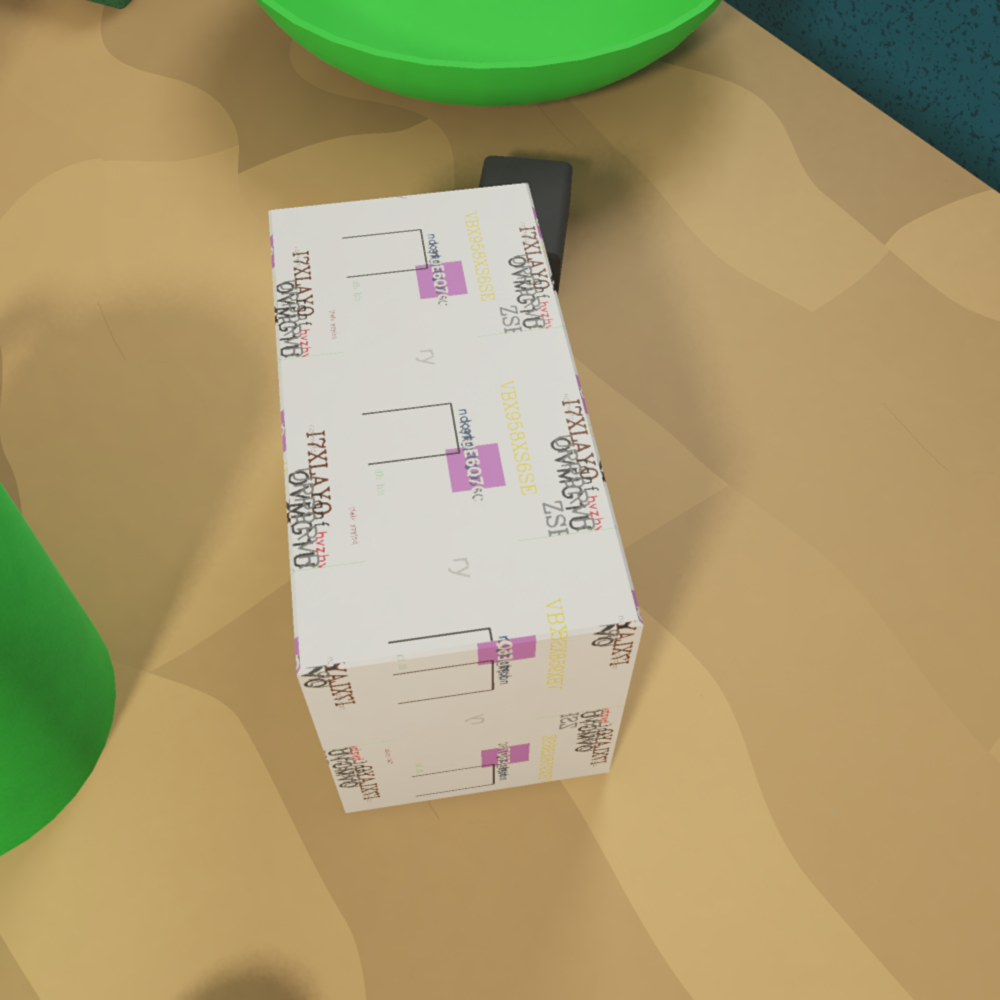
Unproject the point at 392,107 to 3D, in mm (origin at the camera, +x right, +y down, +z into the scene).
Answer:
(-40, -145, 405)

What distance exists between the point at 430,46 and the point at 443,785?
29.2 centimetres

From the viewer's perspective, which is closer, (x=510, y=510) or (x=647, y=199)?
(x=510, y=510)

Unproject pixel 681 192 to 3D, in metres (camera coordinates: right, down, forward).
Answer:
(0.063, -0.106, 0.379)

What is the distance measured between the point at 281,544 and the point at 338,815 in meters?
0.078

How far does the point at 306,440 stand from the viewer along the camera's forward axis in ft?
0.729

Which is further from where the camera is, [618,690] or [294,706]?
[294,706]

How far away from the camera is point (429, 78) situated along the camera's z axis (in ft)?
1.152

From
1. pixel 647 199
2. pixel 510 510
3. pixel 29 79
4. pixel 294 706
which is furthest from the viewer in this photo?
pixel 29 79

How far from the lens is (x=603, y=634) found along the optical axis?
0.200 meters

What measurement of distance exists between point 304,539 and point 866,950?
15.2cm

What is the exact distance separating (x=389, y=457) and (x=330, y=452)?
1.2 centimetres

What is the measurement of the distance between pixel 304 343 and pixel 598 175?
0.603ft

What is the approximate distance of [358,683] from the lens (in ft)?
0.658

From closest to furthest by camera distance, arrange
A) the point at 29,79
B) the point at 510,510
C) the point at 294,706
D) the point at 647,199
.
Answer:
the point at 510,510 < the point at 294,706 < the point at 647,199 < the point at 29,79

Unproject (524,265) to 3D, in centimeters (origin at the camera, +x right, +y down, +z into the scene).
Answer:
(0.6, -5.3, 25.0)

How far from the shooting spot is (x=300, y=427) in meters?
0.224

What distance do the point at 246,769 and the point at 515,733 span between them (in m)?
0.073

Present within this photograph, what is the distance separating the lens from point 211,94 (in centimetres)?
40.9

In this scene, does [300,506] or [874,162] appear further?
[874,162]

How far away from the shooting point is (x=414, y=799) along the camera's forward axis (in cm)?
25.6

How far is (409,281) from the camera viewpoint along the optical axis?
0.247 meters

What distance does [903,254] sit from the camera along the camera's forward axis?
14.25 inches
